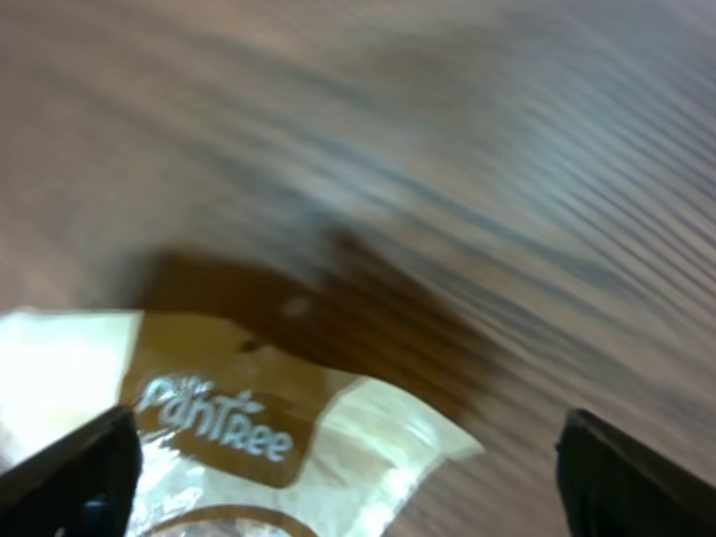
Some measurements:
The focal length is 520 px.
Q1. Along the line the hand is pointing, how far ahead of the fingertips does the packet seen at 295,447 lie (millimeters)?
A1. about 48 millimeters

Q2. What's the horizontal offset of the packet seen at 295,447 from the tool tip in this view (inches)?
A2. left: 0.6 inches

